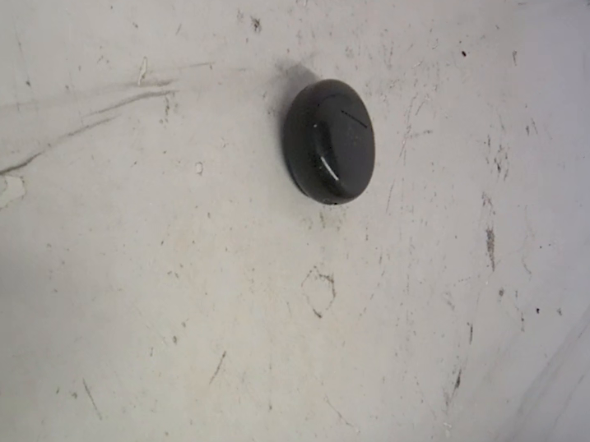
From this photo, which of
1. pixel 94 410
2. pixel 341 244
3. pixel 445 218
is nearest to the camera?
pixel 94 410

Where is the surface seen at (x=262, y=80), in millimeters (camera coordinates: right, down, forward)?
(-16, -53, 241)

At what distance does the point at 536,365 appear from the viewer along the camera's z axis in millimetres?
489

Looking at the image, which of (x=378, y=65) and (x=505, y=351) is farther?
(x=505, y=351)

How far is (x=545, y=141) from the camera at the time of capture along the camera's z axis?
57.7cm

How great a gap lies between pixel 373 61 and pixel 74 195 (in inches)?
8.25

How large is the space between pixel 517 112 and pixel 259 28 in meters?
0.328

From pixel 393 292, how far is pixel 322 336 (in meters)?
0.072

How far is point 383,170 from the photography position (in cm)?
32.1

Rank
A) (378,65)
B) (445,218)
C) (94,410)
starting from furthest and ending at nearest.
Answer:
(445,218) → (378,65) → (94,410)

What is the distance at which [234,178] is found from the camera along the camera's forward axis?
21.7 cm

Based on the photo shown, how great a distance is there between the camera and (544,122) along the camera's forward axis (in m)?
0.583

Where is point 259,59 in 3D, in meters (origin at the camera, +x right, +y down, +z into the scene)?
(-0.018, -0.062, 0.242)

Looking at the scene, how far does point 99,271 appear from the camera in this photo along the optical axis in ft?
0.520

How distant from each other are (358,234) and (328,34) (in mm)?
90

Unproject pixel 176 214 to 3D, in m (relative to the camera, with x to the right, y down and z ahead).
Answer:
(-0.041, -0.002, 0.189)

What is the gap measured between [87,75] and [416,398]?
23.7 cm

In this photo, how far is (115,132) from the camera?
17.1 centimetres

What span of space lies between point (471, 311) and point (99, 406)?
0.291 m

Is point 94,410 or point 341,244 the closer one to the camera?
point 94,410

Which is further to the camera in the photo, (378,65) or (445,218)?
(445,218)

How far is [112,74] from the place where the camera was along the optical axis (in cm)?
17.4

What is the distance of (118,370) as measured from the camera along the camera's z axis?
15.9 centimetres
